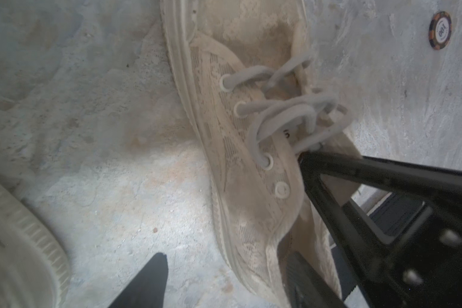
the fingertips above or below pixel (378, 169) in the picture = Below
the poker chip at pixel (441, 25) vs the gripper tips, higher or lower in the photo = Higher
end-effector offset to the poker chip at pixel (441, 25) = Right by 10 inches / up by 4 inches / forward by 8 inches
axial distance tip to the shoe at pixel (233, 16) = 4 inches
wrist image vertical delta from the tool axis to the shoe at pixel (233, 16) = Up by 4 inches
